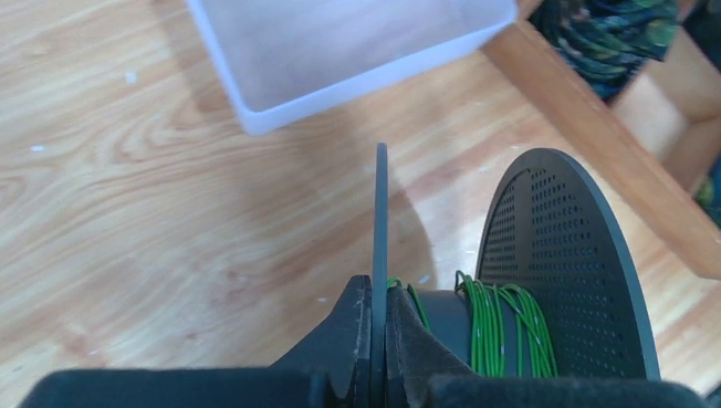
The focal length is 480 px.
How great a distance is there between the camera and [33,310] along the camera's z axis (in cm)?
27.1

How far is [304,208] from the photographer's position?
0.307m

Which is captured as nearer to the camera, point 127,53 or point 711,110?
point 127,53

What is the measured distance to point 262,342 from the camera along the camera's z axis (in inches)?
11.69

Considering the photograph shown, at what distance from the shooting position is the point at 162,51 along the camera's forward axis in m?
0.294

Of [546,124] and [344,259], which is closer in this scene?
[344,259]

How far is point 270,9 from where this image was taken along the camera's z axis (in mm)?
308

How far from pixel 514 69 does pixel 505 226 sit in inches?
6.43

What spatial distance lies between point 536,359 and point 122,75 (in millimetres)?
270

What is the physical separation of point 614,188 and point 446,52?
0.580ft

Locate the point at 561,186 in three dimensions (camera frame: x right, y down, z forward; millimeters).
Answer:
(70, -6, 163)

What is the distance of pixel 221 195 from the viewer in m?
0.297

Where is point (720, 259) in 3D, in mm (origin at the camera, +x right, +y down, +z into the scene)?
(265, 40, 335)

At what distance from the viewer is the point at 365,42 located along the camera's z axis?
1.054 feet

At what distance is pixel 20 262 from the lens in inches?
10.65

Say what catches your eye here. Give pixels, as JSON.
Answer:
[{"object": "thin green cable", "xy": [501, 331]}]

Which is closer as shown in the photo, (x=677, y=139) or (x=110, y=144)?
(x=110, y=144)

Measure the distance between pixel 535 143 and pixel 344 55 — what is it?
151 millimetres
